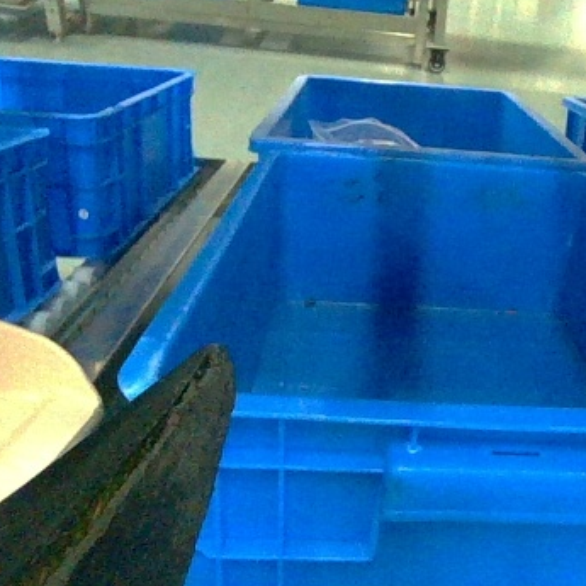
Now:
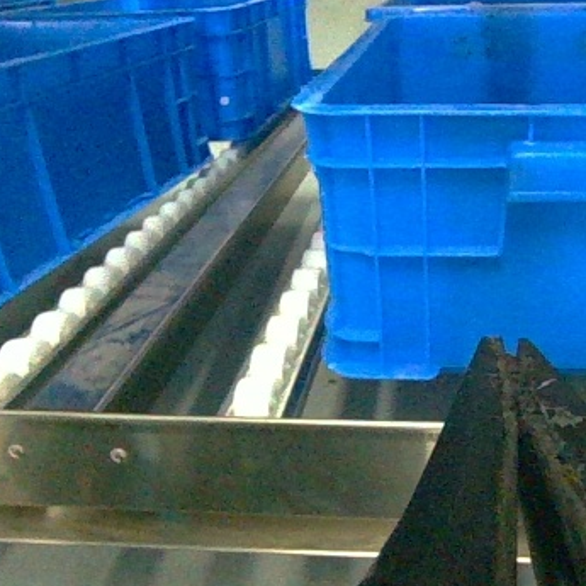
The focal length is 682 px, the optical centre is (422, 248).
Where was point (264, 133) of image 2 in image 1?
[131, 241]
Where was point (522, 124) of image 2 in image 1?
[403, 430]
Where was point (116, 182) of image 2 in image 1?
out of view
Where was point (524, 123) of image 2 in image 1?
[405, 429]
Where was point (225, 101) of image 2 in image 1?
[83, 214]
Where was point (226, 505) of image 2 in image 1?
out of view
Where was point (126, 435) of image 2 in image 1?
out of view
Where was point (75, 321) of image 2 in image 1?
out of view
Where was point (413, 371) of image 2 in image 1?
out of view
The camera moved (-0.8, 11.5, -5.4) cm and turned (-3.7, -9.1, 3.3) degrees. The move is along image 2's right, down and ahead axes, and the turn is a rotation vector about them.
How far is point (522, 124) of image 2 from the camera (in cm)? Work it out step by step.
Match in image 1: (403, 430)
Lens distortion: small
Corrected for the turn = (403, 430) rotated by (3.7, 9.1, -3.3) degrees = (521, 383)
Shift in y = 383 − 124 = 259 px
Pixels from centre = 383 − 248 = 135 px
Depth = (focal length × move down − pixels from centre × move ahead) / shift = (682 × 11.5 − 135 × (-5.4)) / 259 = (7843 − (-729)) / 259 = 8572 / 259 = 33.1 cm
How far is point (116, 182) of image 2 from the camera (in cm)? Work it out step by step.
Match in image 1: out of view, so can't triangulate
Estimated depth ≈ 62.5 cm
